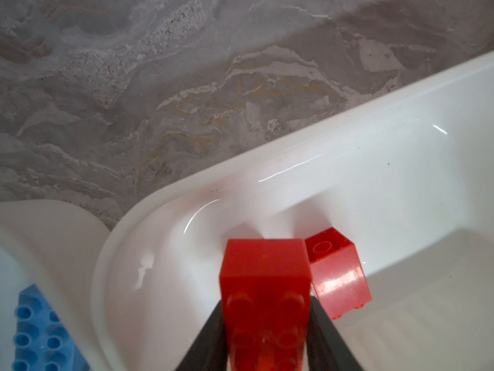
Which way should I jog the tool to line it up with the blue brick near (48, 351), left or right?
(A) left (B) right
(A) left

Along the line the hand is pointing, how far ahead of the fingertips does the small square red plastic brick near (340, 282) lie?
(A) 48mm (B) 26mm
(B) 26mm

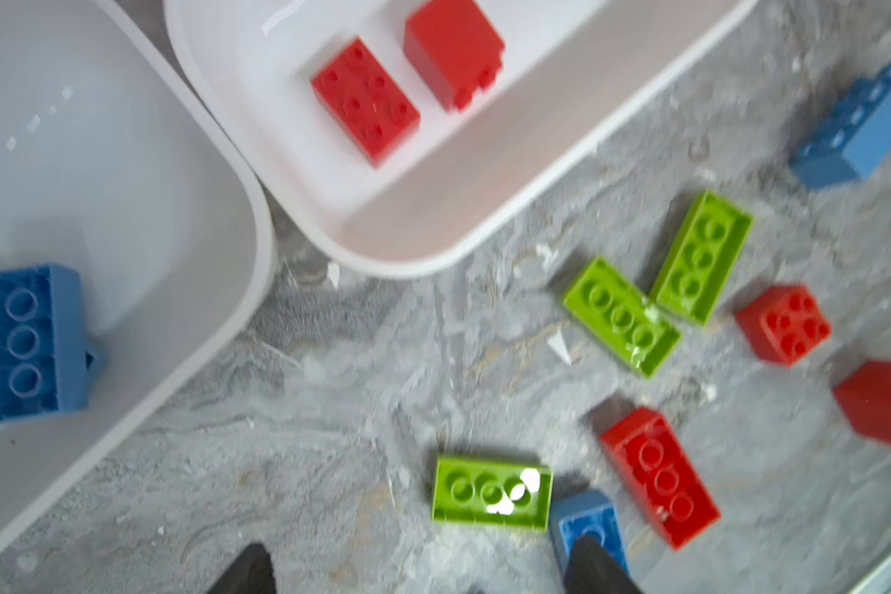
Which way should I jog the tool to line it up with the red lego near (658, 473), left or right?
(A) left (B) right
(B) right

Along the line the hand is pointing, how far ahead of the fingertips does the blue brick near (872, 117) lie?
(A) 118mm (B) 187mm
(B) 187mm

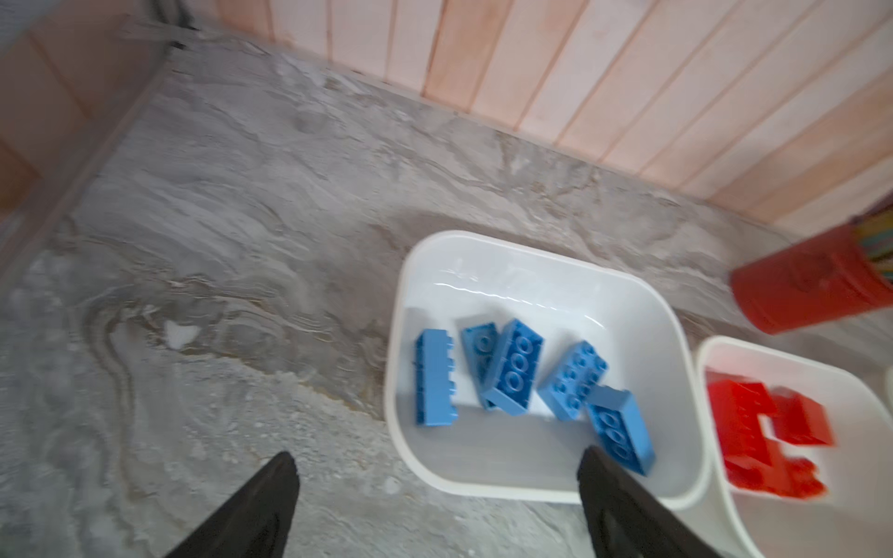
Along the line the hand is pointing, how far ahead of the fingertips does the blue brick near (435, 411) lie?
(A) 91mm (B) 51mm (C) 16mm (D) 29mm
(A) 91mm

